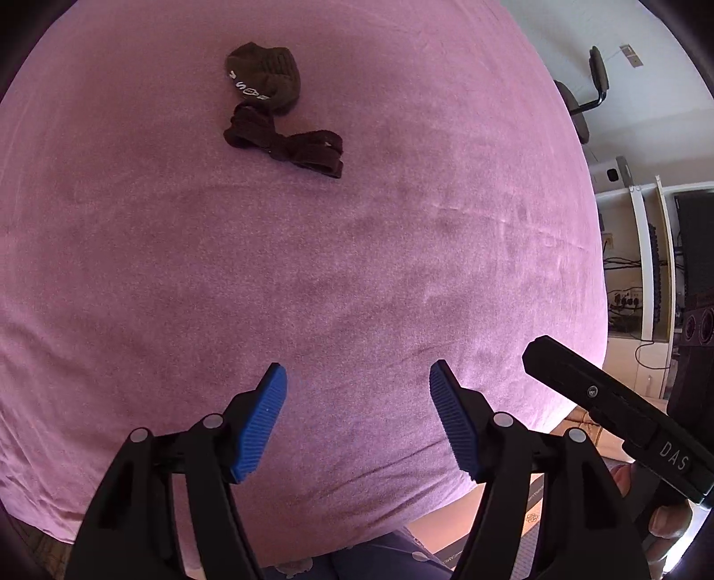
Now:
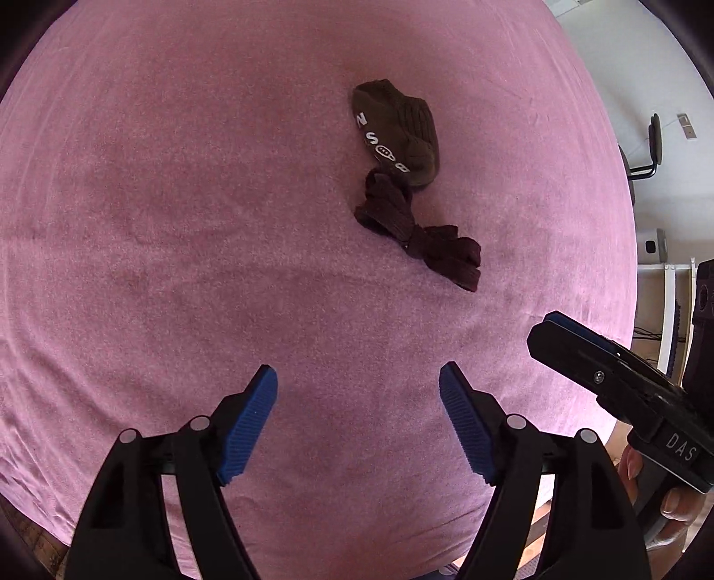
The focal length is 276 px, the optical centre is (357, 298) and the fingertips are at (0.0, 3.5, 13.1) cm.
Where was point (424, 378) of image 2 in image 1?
[316, 270]
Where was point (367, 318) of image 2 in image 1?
[243, 216]
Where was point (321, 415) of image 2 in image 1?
[217, 315]
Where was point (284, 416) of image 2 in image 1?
[183, 321]
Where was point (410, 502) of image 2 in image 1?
[345, 424]
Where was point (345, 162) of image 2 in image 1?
[220, 108]
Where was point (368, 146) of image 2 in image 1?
[239, 92]
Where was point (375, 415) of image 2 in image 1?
[270, 313]
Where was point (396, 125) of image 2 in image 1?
[260, 70]
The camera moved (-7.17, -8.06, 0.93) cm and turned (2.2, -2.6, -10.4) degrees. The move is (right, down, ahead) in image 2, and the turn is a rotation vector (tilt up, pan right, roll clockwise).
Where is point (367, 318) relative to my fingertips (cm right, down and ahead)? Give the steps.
Match in image 1: (243, 216)
Lens distortion: too large to triangulate
Estimated depth ≈ 18.7 cm
Right of the camera = (x − centre x) × depth / focal length = (367 − 357) × 18.7 / 276 = 0.7 cm
Down from the camera = (y − centre y) × depth / focal length = (318 − 298) × 18.7 / 276 = 1.4 cm
From the fingertips = (right, down, depth) − fingertips = (0.7, 1.4, 18.7) − (0.0, 3.5, 13.1) = (0.7, -2.1, 5.6) cm
Would closing now pinch that exact spot? no
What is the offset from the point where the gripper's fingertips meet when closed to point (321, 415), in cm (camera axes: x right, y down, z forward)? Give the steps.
Match in image 1: (217, 315)
Lens distortion: too large to triangulate
Estimated depth ≈ 17.9 cm
Right of the camera ≈ -2.5 cm
Down from the camera ≈ 8.2 cm
From the fingertips = (right, down, depth) − fingertips = (-2.5, 8.2, 17.9) − (0.0, 3.5, 13.1) = (-2.5, 4.7, 4.8) cm
Would closing now pinch that exact spot? no
